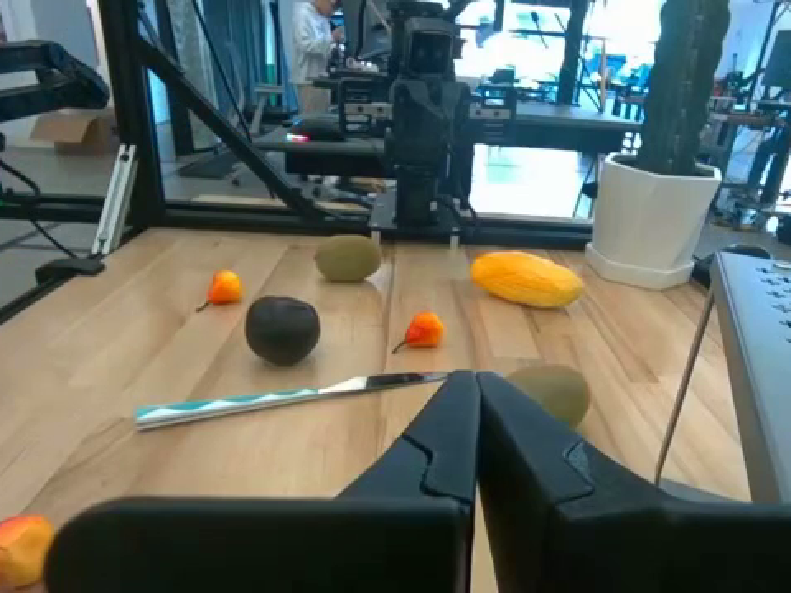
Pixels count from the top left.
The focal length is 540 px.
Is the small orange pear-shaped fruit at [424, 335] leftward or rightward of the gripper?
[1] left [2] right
1
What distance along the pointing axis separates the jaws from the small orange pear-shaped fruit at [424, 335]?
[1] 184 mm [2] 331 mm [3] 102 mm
2
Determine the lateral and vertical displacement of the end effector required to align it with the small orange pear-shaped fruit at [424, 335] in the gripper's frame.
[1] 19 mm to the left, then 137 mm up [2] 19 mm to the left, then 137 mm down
2
